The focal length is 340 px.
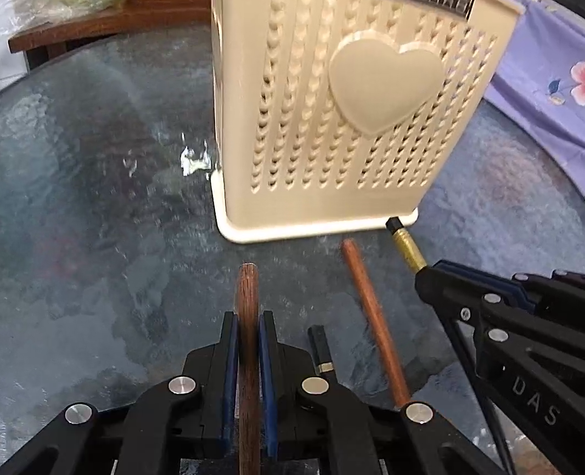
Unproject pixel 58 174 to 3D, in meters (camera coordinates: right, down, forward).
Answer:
(-0.169, -0.047, 0.200)

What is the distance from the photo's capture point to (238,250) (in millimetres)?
186

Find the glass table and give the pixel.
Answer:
(32, 194)

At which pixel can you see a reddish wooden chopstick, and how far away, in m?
(375, 321), 0.167 m

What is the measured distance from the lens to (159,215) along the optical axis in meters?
0.19

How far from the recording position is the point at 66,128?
23.5 cm

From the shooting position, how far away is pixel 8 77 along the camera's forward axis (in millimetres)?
522

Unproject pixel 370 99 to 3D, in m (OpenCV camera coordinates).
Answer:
(0.034, -0.058, 0.132)

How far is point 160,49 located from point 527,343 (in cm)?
46.5

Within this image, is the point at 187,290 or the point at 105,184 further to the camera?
the point at 105,184

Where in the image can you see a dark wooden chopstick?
(248, 299)

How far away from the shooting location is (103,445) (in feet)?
0.19

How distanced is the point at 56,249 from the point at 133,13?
57.6 centimetres

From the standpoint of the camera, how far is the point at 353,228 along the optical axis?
0.674ft

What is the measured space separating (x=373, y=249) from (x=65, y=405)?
0.19 metres

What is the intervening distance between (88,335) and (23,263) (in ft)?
0.23

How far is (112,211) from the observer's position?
0.19 meters

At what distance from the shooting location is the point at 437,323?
6.98 inches

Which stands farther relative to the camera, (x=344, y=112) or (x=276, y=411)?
(x=344, y=112)

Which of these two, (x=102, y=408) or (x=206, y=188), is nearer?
(x=102, y=408)
